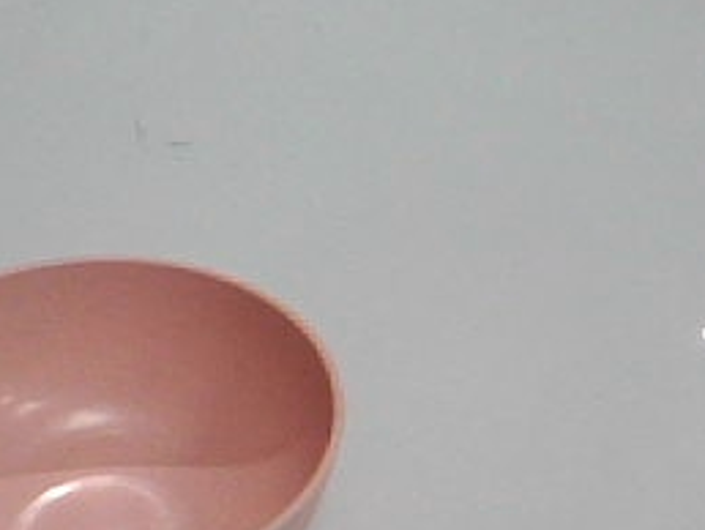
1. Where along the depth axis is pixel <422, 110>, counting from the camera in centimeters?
61.4 centimetres
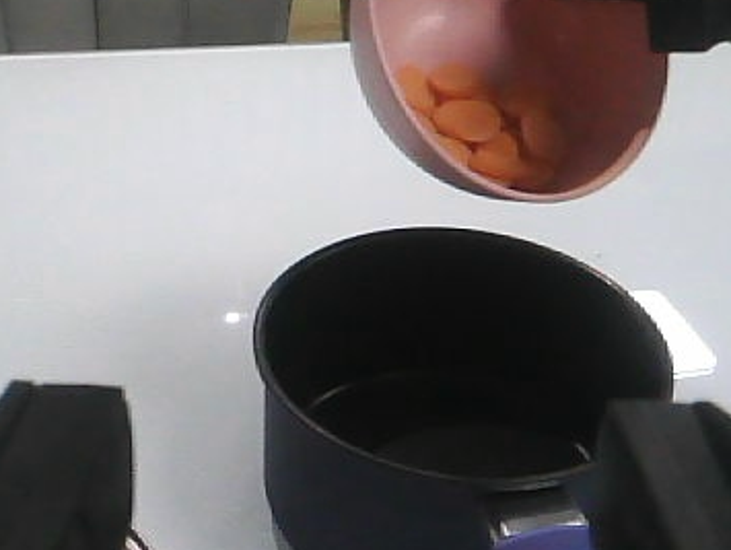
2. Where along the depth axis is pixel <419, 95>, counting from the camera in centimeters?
38.4 centimetres
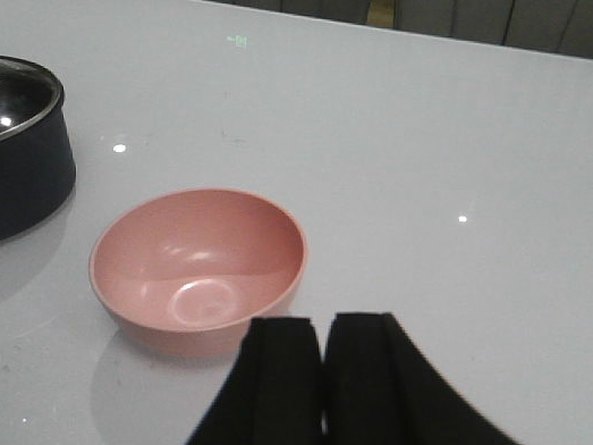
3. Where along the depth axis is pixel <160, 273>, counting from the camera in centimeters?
39.6 centimetres
